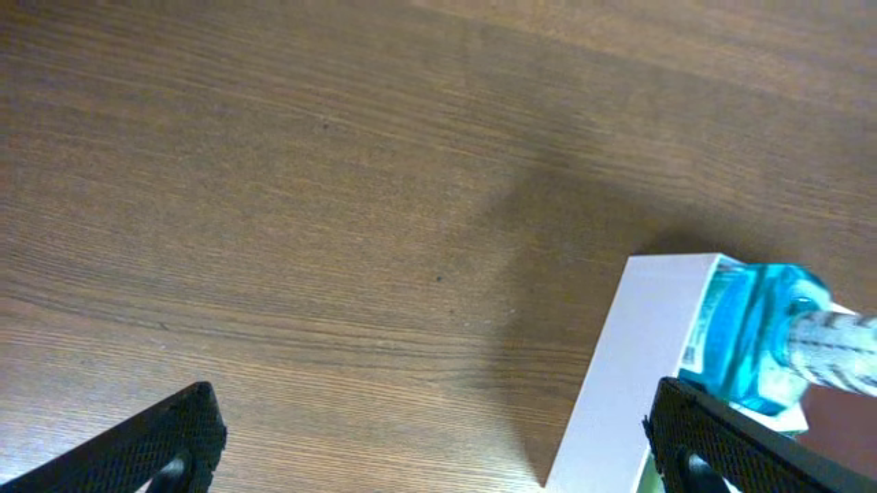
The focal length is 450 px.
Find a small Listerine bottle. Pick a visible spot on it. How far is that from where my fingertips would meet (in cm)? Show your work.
Where the fingertips would meet: pixel (435, 404), depth ≈ 9.5 cm
Small Listerine bottle: pixel (772, 343), depth ≈ 21.0 cm
Ahead = object depth - fingertip depth = 21.0 - 9.5 = 11.5 cm
Right of the fingertips ≈ 16.0 cm
Down from the fingertips ≈ 1.2 cm
Total distance = sqrt(ahead^2 + right^2 + down^2) = sqrt(11.5^2 + 16.0^2 + 1.2^2) = 19.7 cm
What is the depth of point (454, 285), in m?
0.33
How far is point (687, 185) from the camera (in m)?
0.36
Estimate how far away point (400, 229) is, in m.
0.33
